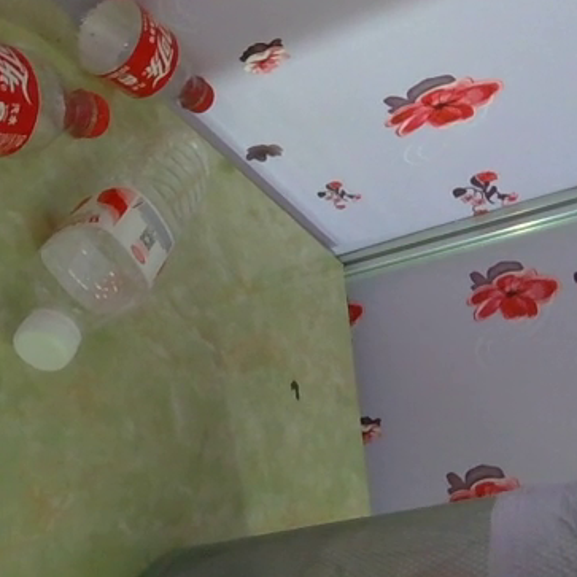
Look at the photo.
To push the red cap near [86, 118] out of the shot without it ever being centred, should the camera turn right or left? right
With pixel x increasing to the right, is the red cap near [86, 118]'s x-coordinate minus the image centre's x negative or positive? negative
